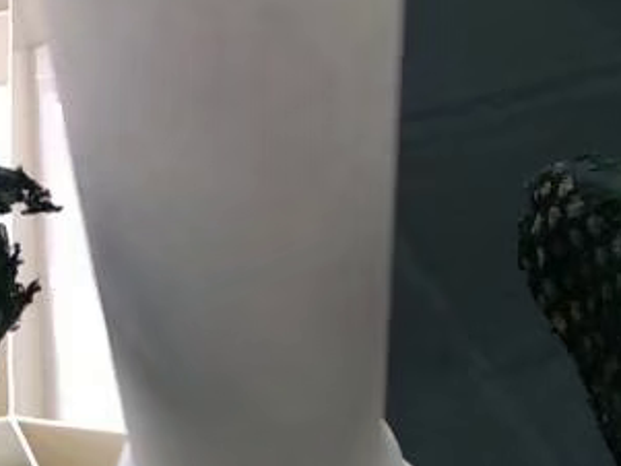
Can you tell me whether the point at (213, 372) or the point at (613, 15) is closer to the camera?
The point at (213, 372).
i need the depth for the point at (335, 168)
~7.7 cm.
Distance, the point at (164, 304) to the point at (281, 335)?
~1.2 cm.
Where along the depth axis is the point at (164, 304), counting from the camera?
~8.1 cm.
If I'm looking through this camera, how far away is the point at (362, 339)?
~9.1 cm.
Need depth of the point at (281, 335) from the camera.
~8.5 cm.
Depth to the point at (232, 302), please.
~8.1 cm.
